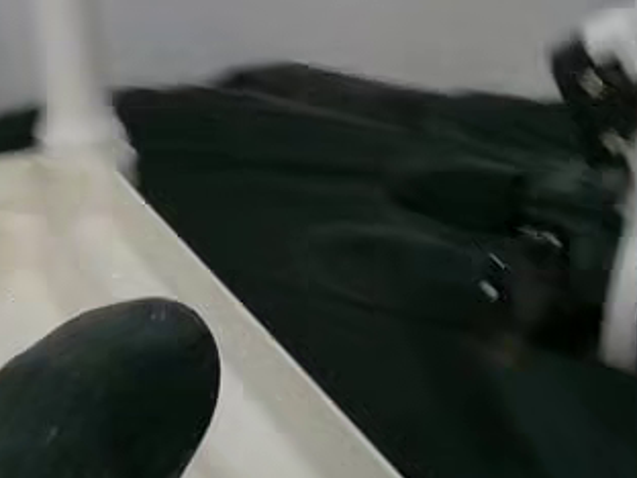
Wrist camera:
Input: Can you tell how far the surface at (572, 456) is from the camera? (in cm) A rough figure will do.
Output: 27 cm
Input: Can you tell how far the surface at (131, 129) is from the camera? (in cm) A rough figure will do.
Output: 55 cm
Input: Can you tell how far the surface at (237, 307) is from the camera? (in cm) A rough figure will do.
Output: 31 cm
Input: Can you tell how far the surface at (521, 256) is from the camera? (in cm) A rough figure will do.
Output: 29 cm
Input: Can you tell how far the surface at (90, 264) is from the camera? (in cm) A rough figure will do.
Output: 36 cm
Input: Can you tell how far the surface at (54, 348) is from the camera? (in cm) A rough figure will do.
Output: 8 cm
